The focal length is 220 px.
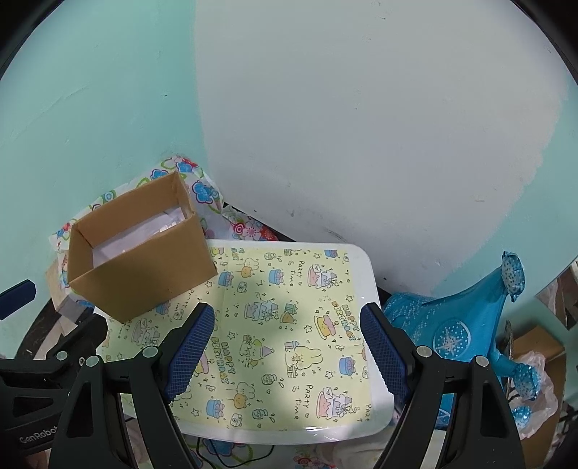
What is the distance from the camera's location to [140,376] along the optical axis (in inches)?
2.16

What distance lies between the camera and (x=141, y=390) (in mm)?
49

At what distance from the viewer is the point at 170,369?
0.209 ft

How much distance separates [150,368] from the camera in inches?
2.37

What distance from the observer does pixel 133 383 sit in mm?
51

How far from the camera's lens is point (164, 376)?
2.40 inches

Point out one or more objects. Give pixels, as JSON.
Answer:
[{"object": "worktop", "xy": [368, 275]}, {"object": "box", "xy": [145, 266]}, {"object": "shiny blue foil balloon", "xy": [455, 329]}]

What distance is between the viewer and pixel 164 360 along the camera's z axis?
0.066 m

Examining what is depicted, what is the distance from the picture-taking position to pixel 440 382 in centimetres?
5.1
